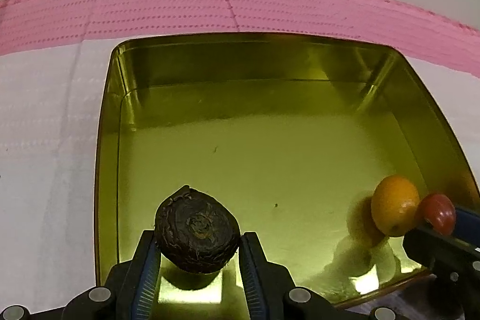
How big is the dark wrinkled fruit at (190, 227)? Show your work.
Physical size ≈ 3.5 cm
Opposite edges: (161, 203), (228, 260)
Apparent size = √((228 − 161)² + (260 − 203)²) = 88 px
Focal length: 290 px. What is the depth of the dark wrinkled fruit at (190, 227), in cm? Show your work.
Depth = focal length × physical size ÷ apparent size = 290 × 3.5 ÷ 88 = 11.5 cm
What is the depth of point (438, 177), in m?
0.171
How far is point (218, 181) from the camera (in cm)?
18.6
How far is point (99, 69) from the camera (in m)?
0.237
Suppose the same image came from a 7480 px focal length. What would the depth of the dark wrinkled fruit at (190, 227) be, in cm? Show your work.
Depth = focal length × physical size ÷ apparent size = 7480 × 3.5 ÷ 88 = 297.5 cm
